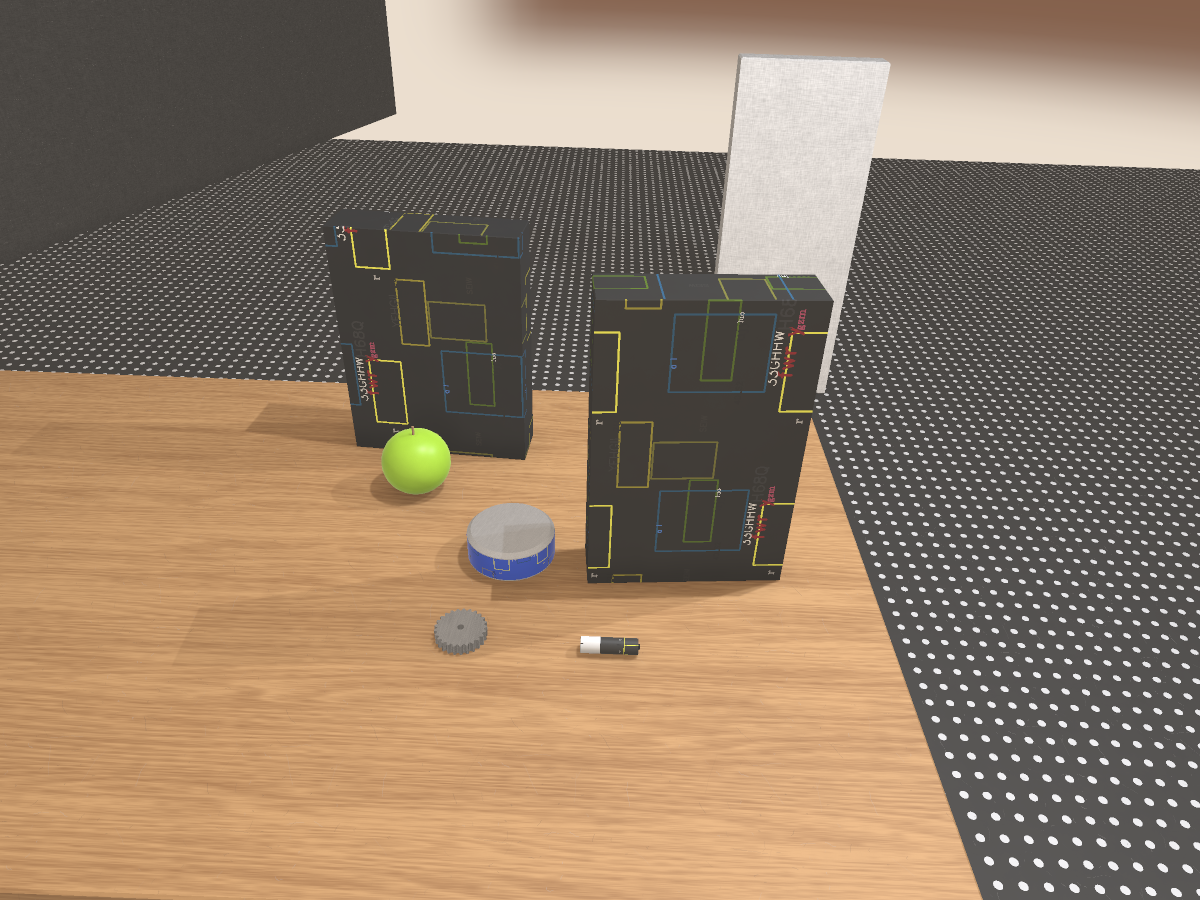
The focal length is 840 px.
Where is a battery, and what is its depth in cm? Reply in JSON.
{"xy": [609, 645], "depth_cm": 72.0}
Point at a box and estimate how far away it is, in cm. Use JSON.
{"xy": [435, 327], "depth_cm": 88.9}
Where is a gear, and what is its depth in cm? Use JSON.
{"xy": [460, 631], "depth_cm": 73.2}
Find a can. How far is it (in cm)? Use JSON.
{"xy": [511, 541], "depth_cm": 79.6}
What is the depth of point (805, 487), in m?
0.943
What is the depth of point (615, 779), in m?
0.626
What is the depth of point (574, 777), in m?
0.626
